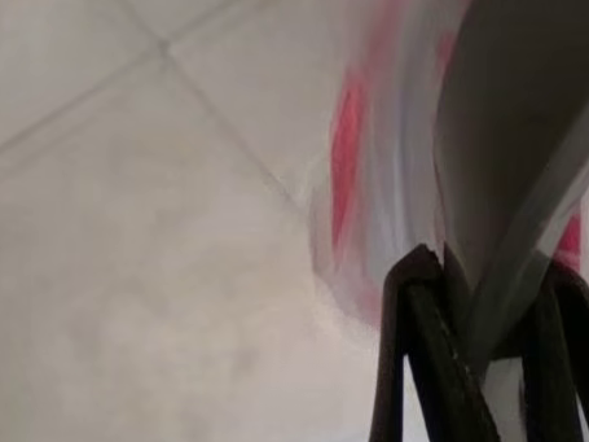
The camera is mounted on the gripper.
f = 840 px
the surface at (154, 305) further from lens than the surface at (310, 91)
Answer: yes
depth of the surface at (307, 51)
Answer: Maybe 40.5 centimetres.
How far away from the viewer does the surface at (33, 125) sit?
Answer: I'd estimate 41.3 centimetres.
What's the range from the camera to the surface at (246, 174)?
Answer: Close to 44.0 centimetres.
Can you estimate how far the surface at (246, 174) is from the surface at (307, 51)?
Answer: Close to 7.2 centimetres.
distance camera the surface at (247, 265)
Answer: About 47.4 centimetres from the camera.
